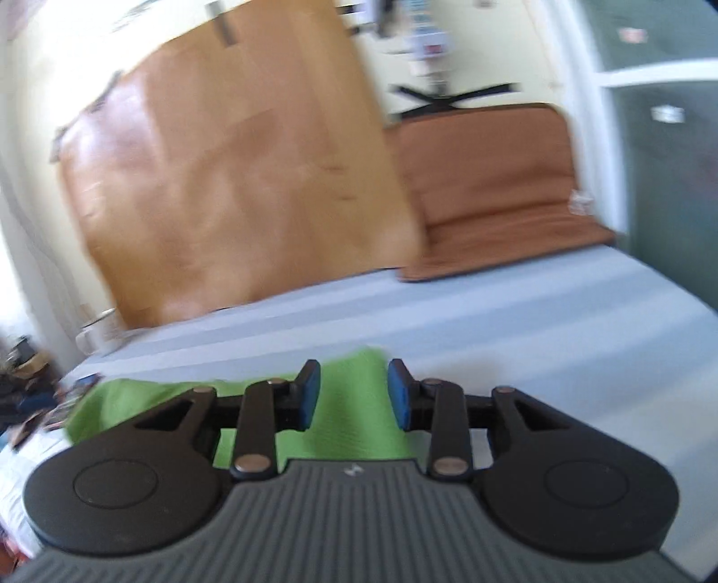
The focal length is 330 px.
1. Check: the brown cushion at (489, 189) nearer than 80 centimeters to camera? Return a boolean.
True
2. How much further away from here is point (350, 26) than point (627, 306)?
20.0 centimeters, approximately.
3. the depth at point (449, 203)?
Estimated at 52.7 centimeters.
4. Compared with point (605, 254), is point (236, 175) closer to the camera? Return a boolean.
False
